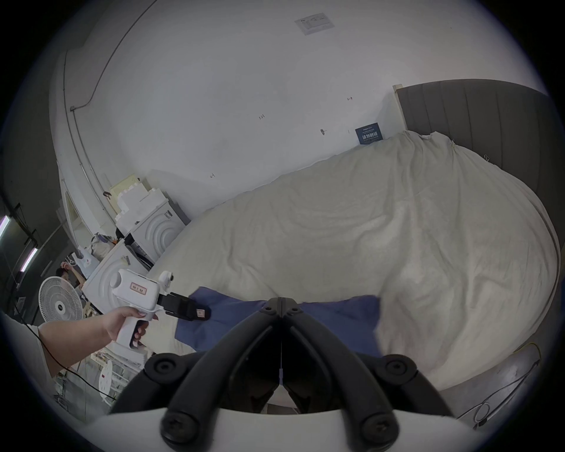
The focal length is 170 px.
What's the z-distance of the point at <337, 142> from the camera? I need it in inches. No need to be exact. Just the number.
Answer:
41
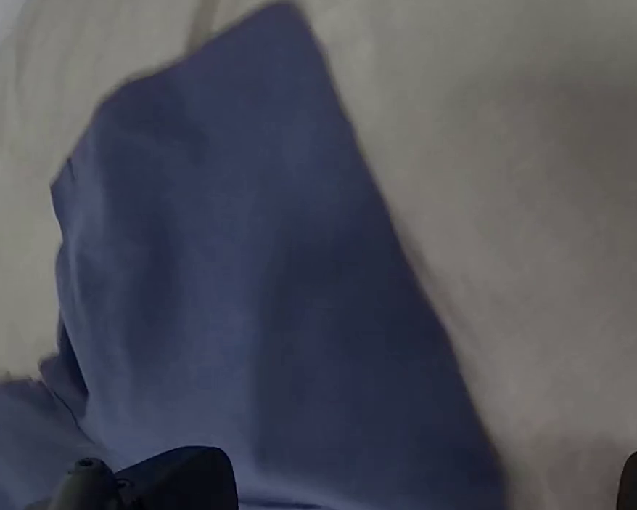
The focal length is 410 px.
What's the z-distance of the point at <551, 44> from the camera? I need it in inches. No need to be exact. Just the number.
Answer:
4
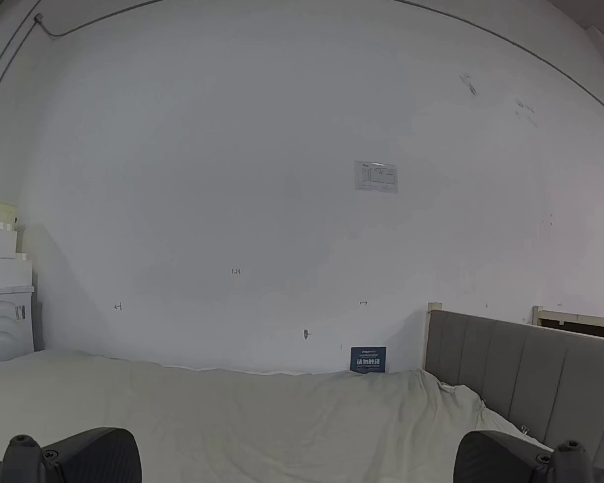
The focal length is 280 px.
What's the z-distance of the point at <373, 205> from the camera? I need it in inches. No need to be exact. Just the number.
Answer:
55
